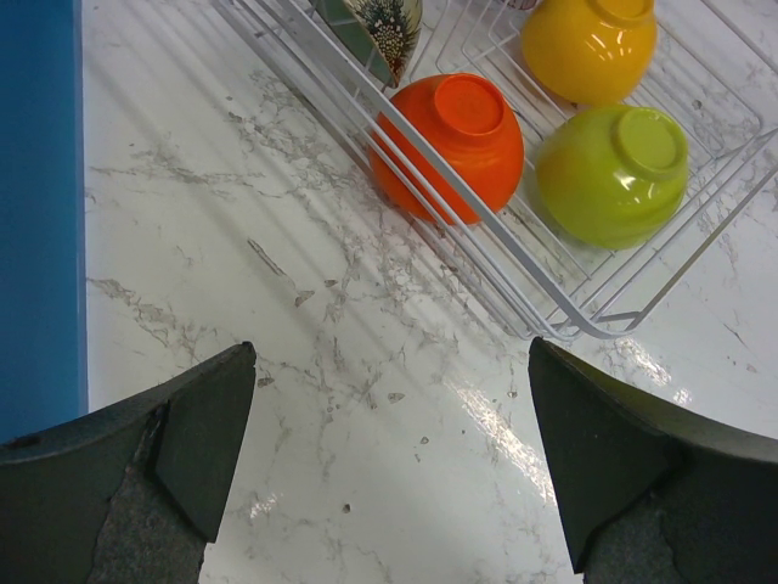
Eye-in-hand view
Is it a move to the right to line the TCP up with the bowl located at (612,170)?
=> Yes
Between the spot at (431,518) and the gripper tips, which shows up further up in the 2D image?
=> The gripper tips.
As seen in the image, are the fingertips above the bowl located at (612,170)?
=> No.
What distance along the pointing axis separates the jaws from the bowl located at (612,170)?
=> Approx. 7.5 inches.
